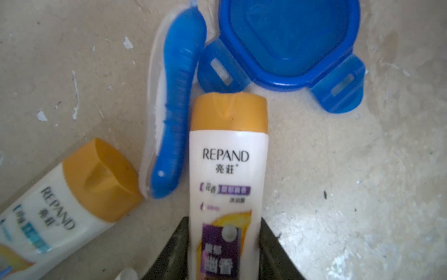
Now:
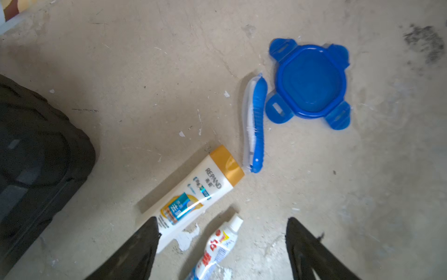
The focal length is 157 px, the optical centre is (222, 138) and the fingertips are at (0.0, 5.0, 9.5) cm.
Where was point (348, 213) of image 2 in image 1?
[346, 272]
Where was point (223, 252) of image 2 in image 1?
out of view
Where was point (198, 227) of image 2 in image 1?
out of view
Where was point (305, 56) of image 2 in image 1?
out of view
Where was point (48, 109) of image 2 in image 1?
out of view
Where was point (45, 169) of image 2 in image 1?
out of view
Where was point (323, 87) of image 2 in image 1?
[313, 29]
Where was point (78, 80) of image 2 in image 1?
out of view
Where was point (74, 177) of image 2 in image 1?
out of view
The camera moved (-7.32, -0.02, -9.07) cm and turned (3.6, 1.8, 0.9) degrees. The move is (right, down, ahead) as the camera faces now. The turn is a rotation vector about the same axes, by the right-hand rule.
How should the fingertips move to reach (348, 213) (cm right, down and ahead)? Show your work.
Match in image 1: (346, 272)
Lens distortion: small
Without the rotation = (346, 272) rotated by (-3.6, -1.8, -0.9) degrees = (347, 284)
Parallax in y = 284 - 213 = 71 px
Pixels from centre = 284 - 138 = 146 px
Depth = (focal length · move down - pixels from centre · move ahead) / parallax = (157 · (-0.02) - 146 · (-9.07)) / 71 = (-3.14 - (-1324.22)) / 71 = 1321.08 / 71 = 18.6 cm
Right of the camera ≈ 15.0 cm
Down from the camera ≈ 8.3 cm
From the fingertips = (right, down, depth) - fingertips = (15.0, 8.3, 18.6) - (0.0, 5.0, 9.5) = (15.0, 3.3, 9.1) cm
Would closing now pinch that exact spot? no
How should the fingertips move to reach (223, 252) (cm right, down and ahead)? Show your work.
Match in image 1: out of view, so can't triangulate
Depth by eye ≈ 16.7 cm
Right of the camera ≈ 0.1 cm
Down from the camera ≈ 11.4 cm
From the fingertips = (right, down, depth) - fingertips = (0.1, 11.4, 16.7) - (0.0, 5.0, 9.5) = (0.1, 6.4, 7.2) cm
Would closing now pinch that exact spot? no
